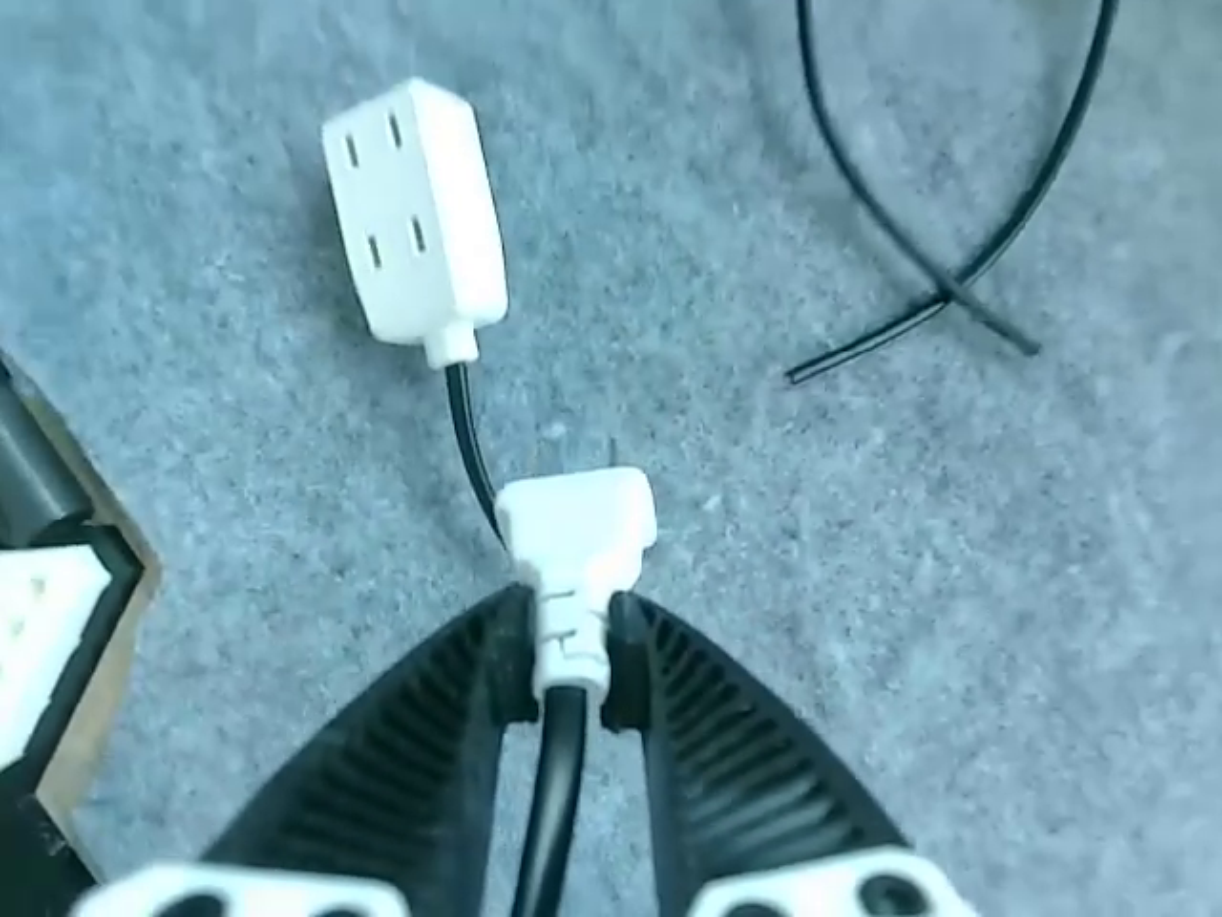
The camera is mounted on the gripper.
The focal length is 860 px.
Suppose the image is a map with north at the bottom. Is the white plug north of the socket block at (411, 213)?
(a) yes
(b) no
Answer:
(a)
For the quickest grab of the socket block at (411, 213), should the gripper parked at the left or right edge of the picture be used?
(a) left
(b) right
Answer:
(a)
